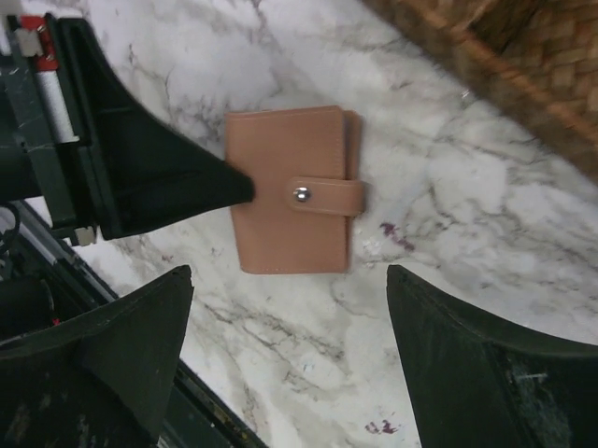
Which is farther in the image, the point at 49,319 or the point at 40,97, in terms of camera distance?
the point at 49,319

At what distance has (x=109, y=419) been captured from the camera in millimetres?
86

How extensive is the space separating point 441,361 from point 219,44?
0.264 meters

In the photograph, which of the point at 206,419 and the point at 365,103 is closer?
the point at 365,103

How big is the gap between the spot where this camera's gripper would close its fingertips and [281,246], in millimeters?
83

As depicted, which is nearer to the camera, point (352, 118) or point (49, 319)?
point (352, 118)

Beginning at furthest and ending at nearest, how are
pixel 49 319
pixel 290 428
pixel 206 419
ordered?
pixel 49 319, pixel 206 419, pixel 290 428

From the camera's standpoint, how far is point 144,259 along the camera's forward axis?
339mm

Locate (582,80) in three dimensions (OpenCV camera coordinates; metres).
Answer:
(0.134, -0.070, 0.173)

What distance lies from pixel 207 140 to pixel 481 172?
196 mm

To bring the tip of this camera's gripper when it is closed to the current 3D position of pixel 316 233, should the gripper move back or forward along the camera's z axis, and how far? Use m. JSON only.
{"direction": "forward", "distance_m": 0.075}

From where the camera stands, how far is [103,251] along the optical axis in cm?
36.7

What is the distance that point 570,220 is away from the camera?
0.184 m

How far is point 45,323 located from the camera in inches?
15.72

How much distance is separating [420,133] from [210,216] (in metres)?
0.171

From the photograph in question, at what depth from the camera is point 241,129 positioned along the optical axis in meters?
0.209

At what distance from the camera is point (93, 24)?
33.0 cm

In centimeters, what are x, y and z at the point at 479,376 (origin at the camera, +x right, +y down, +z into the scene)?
(3.5, 2.9, 7.1)

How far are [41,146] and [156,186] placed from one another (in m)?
0.056

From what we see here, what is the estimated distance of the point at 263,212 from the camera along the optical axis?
0.229 m

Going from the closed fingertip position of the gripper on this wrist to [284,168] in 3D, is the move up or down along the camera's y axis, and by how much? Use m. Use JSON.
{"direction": "up", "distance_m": 0.053}

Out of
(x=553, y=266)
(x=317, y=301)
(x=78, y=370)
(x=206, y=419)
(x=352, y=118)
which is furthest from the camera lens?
(x=206, y=419)

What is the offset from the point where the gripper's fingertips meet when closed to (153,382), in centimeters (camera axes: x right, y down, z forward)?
(-4.0, 2.8, -3.8)

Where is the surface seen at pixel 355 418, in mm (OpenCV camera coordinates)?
(38, 136, 258)

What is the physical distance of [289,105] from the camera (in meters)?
0.249

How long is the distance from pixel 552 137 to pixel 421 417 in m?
0.131

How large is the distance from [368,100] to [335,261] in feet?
0.334
